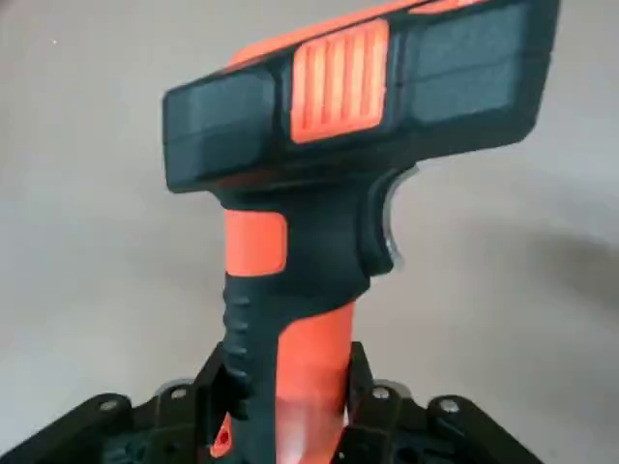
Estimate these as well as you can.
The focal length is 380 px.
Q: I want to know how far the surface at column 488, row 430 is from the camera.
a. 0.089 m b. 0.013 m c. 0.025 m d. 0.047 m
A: a
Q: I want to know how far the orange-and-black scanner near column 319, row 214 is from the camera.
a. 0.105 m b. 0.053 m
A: a
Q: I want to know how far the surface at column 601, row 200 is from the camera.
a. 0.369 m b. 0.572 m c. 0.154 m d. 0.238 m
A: a
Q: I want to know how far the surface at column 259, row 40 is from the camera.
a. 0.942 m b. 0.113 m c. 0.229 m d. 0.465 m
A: d
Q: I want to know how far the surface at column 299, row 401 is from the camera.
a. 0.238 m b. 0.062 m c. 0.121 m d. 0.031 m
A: c
